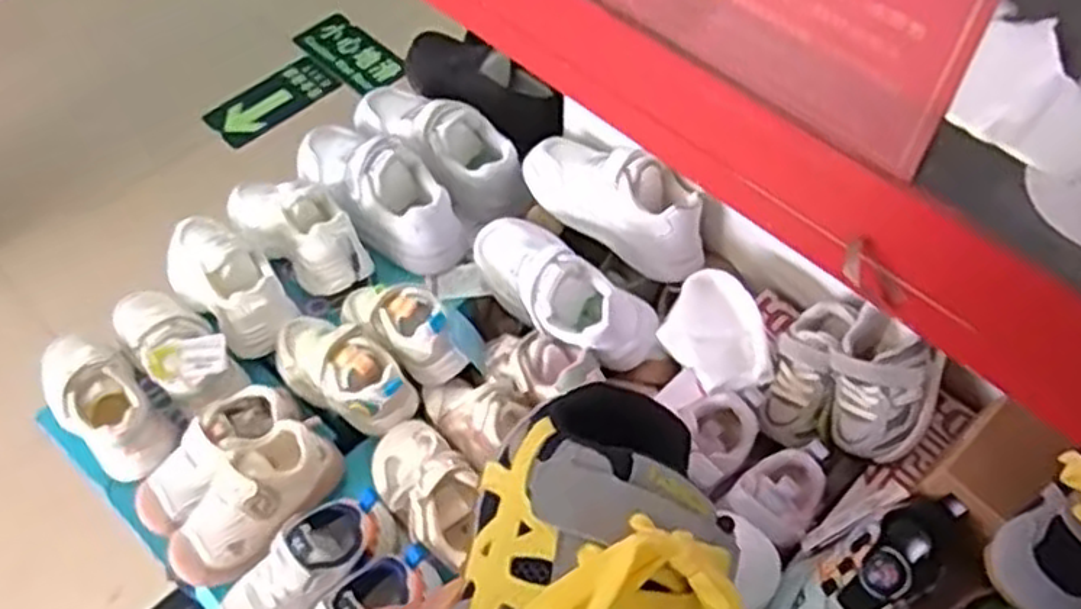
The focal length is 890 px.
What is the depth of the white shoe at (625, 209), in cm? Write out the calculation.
Edge pixels: (528, 153), (704, 266)
Physical span across the line of sight ≈ 21.4 cm
Span in pixels = sqrt((704 - 528)^2 + (266 - 153)^2) = 209 px
Depth = focal length * physical span / span in pixels = 890 * 21.4 / 209 = 91.1 cm
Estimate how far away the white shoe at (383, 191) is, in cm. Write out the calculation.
Edge pixels: (316, 127), (455, 266)
Physical span across the line of sight ≈ 21.7 cm
Span in pixels = sqrt((455 - 316)^2 + (266 - 127)^2) = 197 px
Depth = focal length * physical span / span in pixels = 890 * 21.7 / 197 = 98.0 cm
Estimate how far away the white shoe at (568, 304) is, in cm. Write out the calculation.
Edge pixels: (478, 231), (650, 357)
Physical span across the line of sight ≈ 20.7 cm
Span in pixels = sqrt((650 - 478)^2 + (357 - 231)^2) = 213 px
Depth = focal length * physical span / span in pixels = 890 * 20.7 / 213 = 86.5 cm
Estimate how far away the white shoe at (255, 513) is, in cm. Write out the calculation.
Edge pixels: (174, 573), (321, 435)
Physical span across the line of sight ≈ 18.3 cm
Span in pixels = sqrt((321 - 174)^2 + (573 - 435)^2) = 202 px
Depth = focal length * physical span / span in pixels = 890 * 18.3 / 202 = 80.6 cm
